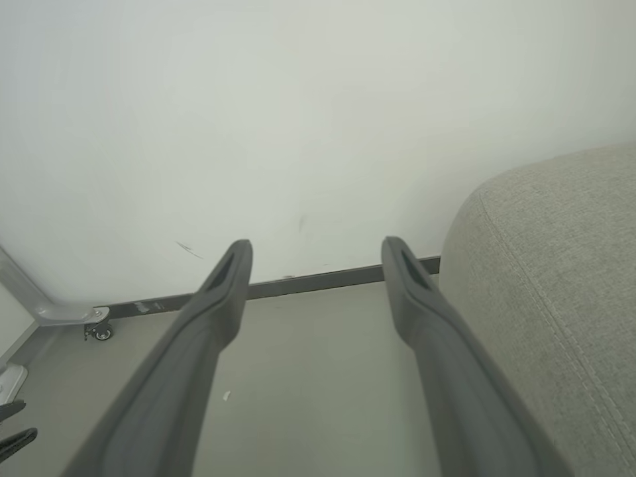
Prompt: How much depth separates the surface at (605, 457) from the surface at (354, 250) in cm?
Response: Approx. 52.3 centimetres

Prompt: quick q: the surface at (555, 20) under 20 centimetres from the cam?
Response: No

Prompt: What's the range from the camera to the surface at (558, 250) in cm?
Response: Approx. 24.0 centimetres

